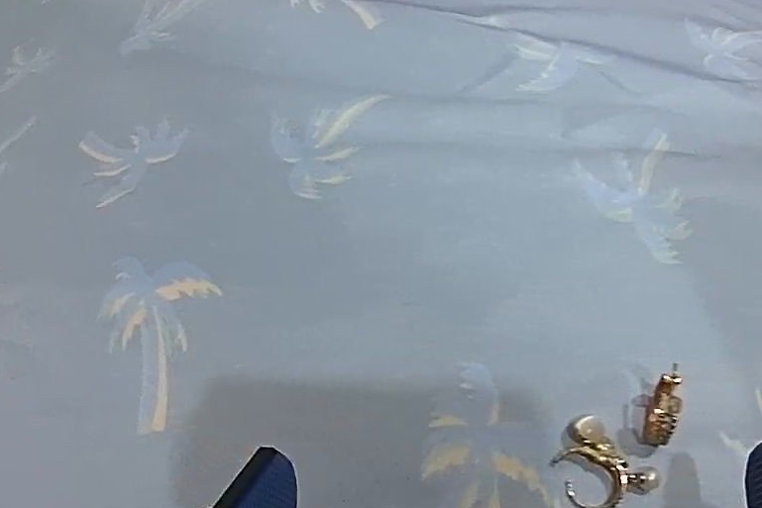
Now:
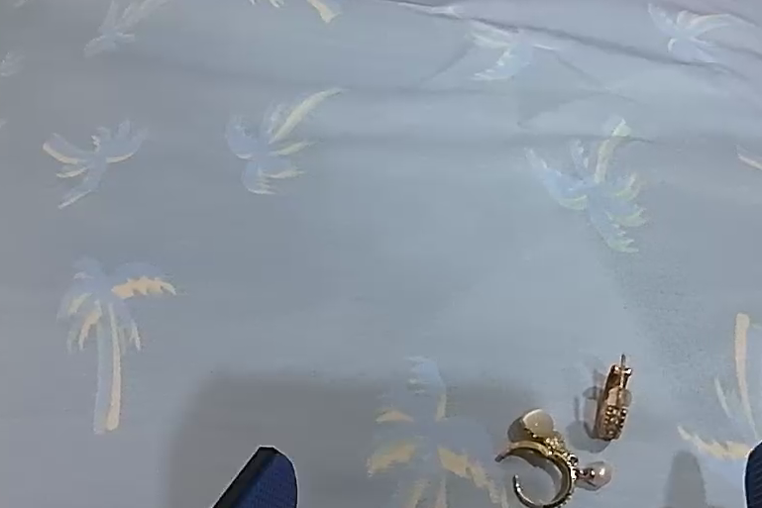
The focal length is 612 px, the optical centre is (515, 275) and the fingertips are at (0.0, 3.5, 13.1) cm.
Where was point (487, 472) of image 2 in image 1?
[539, 476]
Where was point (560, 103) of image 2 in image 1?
[603, 116]
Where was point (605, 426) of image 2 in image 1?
[655, 432]
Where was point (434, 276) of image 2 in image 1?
[482, 283]
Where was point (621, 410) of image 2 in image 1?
[672, 417]
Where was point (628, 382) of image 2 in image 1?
[678, 390]
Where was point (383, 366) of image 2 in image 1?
[434, 372]
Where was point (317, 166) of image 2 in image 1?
[363, 172]
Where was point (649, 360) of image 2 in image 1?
[695, 369]
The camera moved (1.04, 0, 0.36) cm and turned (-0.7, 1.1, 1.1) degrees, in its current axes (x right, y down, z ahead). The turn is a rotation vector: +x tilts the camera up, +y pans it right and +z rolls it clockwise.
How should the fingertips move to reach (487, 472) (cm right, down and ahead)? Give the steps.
Same point in image 1: (539, 476)
Lens distortion: small
With the camera's turn undone = (539, 476) rotated by (0.7, -1.1, -1.1) degrees = (531, 467)
Shift in x = 531 - 487 = 44 px
Pixels from centre = 531 - 515 = 16 px
Depth = (focal length * move right - pixels from centre * move ahead) / shift = (612 * 1.04 - 16 * 0.36) / 44 = (636.48 - 5.76) / 44 = 630.72 / 44 = 14.3 cm
Right of the camera ≈ -0.7 cm
Down from the camera ≈ 4.8 cm
From the fingertips = (right, down, depth) - fingertips = (-0.7, 4.8, 14.3) - (0.0, 3.5, 13.1) = (-0.7, 1.3, 1.2) cm
Is that point where the fingertips would close? maybe
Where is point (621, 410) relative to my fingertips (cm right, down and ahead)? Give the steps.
Same point in image 1: (672, 417)
Lens distortion: small
With the camera's turn undone = (672, 417) rotated by (0.7, -1.1, -1.1) degrees = (662, 406)
Shift in x = 662 - 621 = 41 px
Pixels from centre = 662 - 515 = 147 px
Depth = (focal length * move right - pixels from centre * move ahead) / shift = (612 * 1.04 - 147 * 0.36) / 41 = (636.48 - 52.92) / 41 = 583.56 / 41 = 14.2 cm
Right of the camera = (x - centre x) * depth / focal length = (621 - 515) * 14.2 / 612 = 2.5 cm
Down from the camera = (y - centre y) * depth / focal length = (410 - 275) * 14.2 / 612 = 3.1 cm
From the fingertips = (right, down, depth) - fingertips = (2.5, 3.1, 14.2) - (0.0, 3.5, 13.1) = (2.5, -0.4, 1.1) cm
Is that point where the fingertips would close? maybe
